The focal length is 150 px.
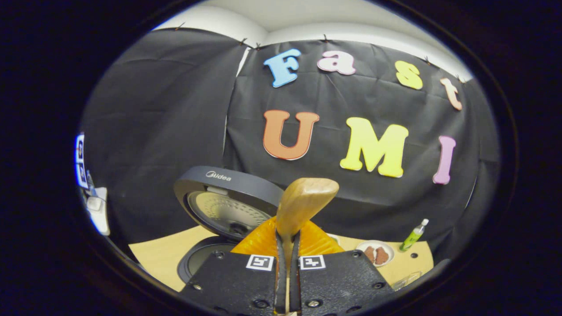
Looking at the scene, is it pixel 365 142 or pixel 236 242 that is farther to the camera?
pixel 365 142

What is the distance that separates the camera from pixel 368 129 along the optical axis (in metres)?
0.62

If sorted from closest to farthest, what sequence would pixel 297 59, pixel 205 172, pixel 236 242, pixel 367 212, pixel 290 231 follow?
pixel 290 231, pixel 205 172, pixel 236 242, pixel 367 212, pixel 297 59

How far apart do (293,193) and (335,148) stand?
2.179 feet

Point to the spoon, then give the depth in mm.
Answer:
(303, 204), 81 mm

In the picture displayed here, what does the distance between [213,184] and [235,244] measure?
0.23m

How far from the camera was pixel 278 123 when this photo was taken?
745 mm

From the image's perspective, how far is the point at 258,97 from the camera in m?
0.75

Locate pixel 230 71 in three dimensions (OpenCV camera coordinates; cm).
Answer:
(-32.7, -63.8, 71.7)

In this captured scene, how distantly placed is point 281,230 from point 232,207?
0.12 metres

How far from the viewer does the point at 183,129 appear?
0.80 m

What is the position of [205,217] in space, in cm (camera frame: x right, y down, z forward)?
(-14.6, 12.7, 22.2)

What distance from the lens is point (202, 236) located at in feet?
1.33

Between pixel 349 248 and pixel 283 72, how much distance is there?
3.597 feet

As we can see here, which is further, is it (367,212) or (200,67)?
(200,67)

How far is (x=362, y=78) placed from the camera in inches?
23.46

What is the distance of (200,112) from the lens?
2.552 ft

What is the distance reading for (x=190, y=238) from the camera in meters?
0.36
